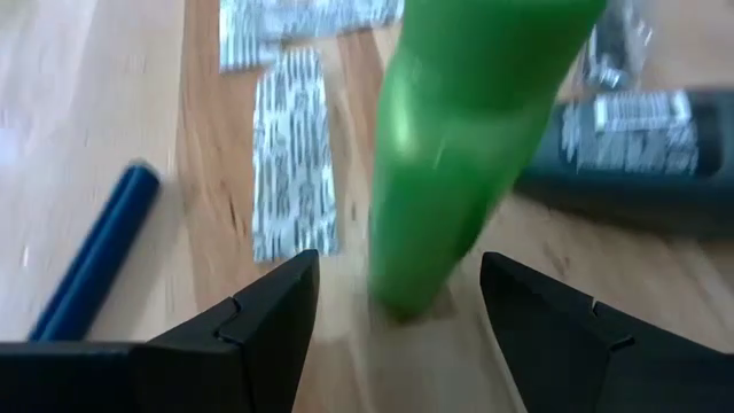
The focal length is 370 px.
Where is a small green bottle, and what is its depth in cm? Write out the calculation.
Pixel: (465, 149)
Edges: (378, 101), (522, 170)
Apparent span = sqrt((522 - 378)**2 + (170 - 101)**2) = 160 px
True span ~ 2.8 cm
Distance = focal length * true span / apparent span = 370 * 2.8 / 160 = 6.5 cm
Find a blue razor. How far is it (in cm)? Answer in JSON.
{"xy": [99, 255], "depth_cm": 11.5}
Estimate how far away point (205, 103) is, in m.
0.16
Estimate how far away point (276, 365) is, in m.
0.07
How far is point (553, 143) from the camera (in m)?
0.12
